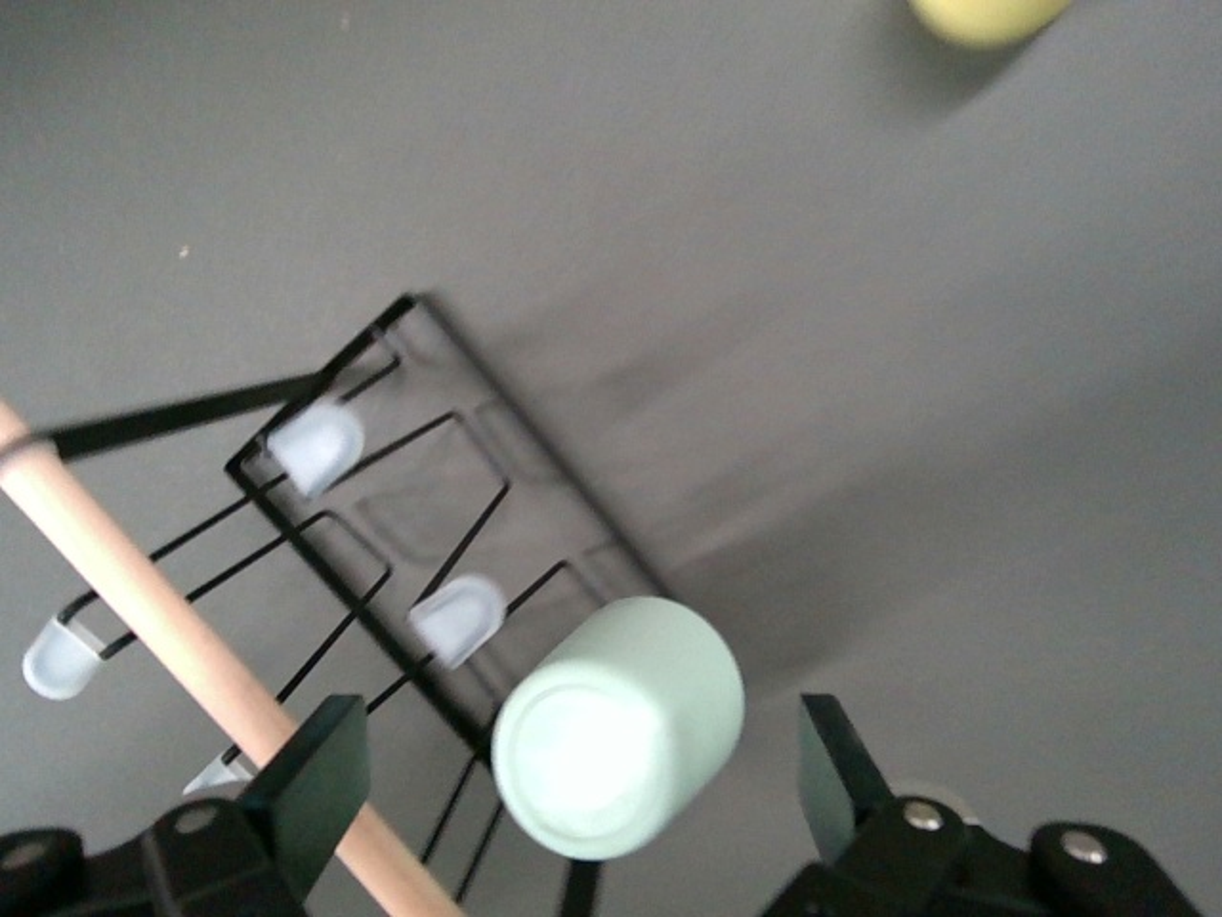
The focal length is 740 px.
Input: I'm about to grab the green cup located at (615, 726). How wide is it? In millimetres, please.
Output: 63 millimetres.
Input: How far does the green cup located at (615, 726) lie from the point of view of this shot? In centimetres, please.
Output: 21.2 centimetres.
